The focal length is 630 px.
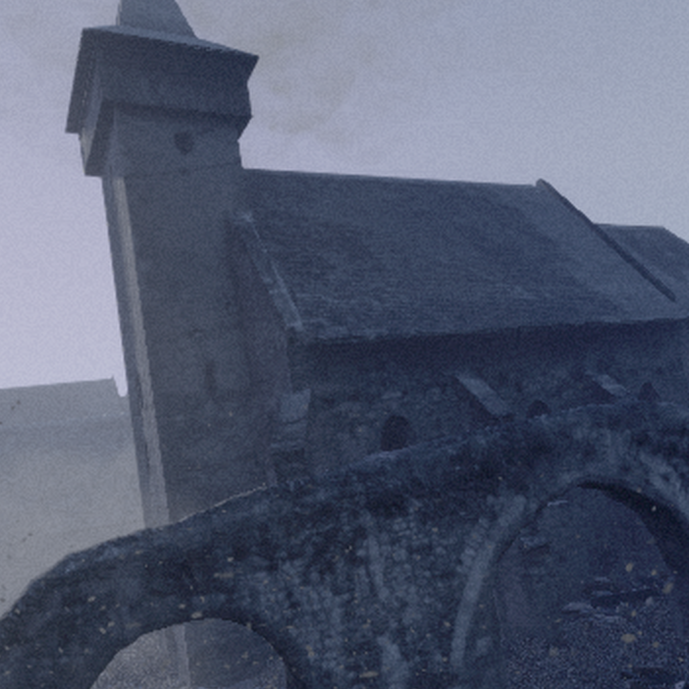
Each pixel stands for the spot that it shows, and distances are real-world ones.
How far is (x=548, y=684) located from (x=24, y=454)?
105 ft

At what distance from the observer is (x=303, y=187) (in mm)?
18893

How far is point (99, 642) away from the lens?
23.9 ft

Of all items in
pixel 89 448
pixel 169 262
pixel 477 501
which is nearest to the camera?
pixel 477 501

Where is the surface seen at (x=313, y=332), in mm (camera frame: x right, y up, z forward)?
(-668, 210, 13159)

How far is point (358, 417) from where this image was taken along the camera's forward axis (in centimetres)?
1380

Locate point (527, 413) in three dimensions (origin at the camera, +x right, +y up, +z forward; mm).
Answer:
(4785, -1851, 16544)

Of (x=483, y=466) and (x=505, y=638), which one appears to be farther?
(x=505, y=638)

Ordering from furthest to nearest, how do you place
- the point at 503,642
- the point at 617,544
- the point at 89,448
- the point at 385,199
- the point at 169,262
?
the point at 89,448, the point at 385,199, the point at 617,544, the point at 169,262, the point at 503,642

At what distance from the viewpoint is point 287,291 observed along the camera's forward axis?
1429 centimetres

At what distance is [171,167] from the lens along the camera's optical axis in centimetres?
1585

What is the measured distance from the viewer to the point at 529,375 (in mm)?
16352

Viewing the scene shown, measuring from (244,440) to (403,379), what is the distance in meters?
4.08

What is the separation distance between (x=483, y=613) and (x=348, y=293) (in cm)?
816

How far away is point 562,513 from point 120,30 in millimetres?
16334

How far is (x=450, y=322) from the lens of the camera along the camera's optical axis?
601 inches

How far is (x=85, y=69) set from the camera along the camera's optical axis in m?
16.3

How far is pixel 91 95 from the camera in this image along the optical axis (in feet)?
53.8

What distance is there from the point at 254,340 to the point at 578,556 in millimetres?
9830

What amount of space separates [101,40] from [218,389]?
8.78m

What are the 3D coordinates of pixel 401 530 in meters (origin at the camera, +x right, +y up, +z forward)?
(0.84, -2.79, 9.18)

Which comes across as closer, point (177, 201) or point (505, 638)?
point (505, 638)

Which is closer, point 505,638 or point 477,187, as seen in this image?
point 505,638
